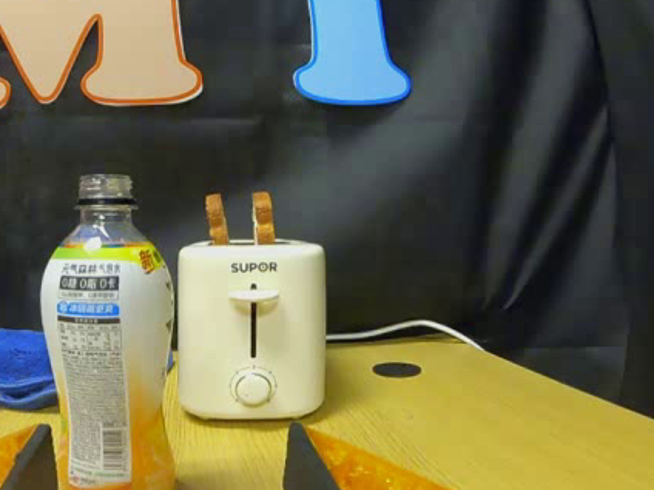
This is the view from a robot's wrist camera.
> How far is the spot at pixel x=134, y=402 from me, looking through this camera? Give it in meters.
I'd estimate 0.213 m.
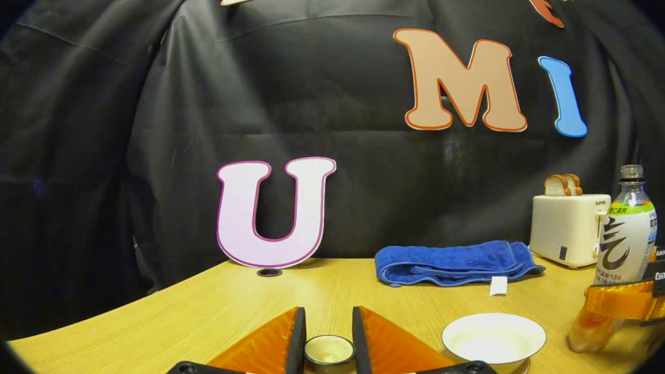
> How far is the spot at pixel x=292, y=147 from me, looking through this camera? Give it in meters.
I'd estimate 0.666 m.
